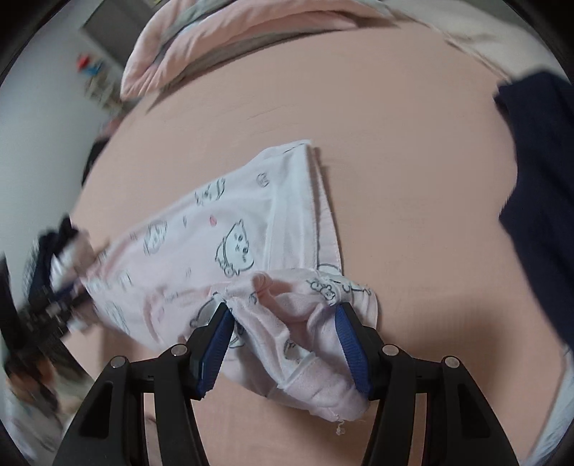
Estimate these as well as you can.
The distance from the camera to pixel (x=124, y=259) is 0.23 metres.
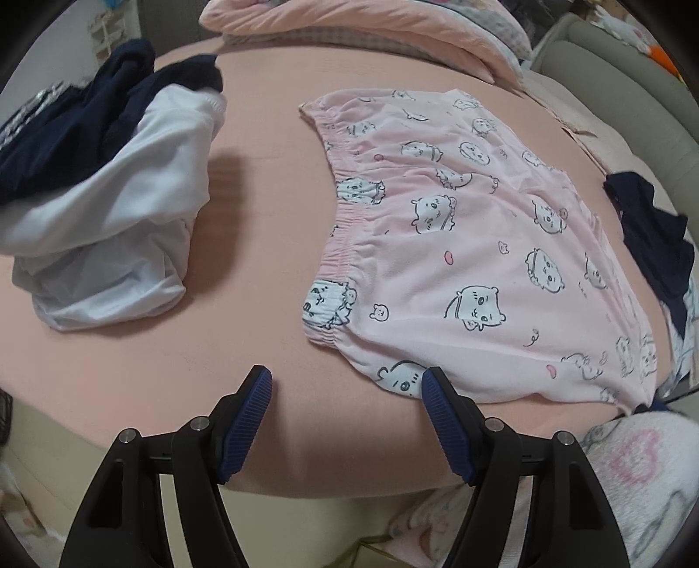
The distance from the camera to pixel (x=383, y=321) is 0.14 metres.
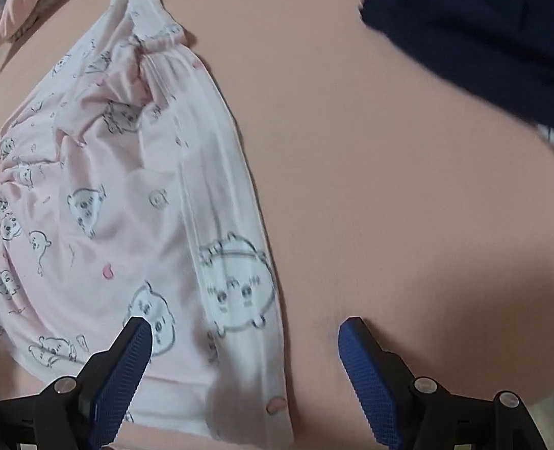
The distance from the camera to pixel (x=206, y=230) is 0.15 metres.
